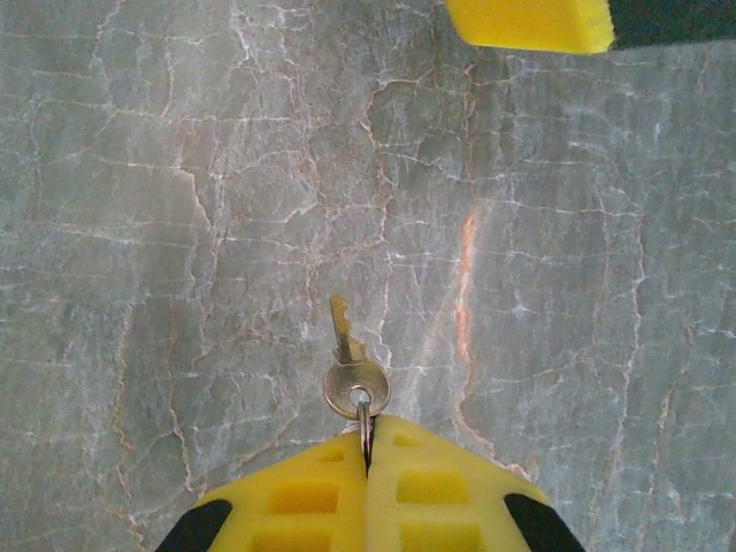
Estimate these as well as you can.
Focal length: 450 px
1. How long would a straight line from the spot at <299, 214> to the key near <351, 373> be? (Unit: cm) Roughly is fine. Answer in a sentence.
The 3D distance between the spot at <299, 214> and the key near <351, 373> comes to 7 cm.
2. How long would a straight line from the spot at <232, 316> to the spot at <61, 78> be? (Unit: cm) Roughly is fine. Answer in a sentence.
The 3D distance between the spot at <232, 316> and the spot at <61, 78> comes to 8 cm.
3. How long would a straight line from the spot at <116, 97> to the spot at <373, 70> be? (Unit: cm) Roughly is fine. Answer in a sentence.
The 3D distance between the spot at <116, 97> and the spot at <373, 70> comes to 8 cm.
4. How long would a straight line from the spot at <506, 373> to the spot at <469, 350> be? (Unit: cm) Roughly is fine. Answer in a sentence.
The 3D distance between the spot at <506, 373> and the spot at <469, 350> comes to 2 cm.
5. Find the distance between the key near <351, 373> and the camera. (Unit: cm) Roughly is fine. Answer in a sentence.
The distance between the lens and the key near <351, 373> is 9 cm.
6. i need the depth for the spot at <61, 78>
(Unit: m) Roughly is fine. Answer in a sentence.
The depth of the spot at <61, 78> is 0.12 m.
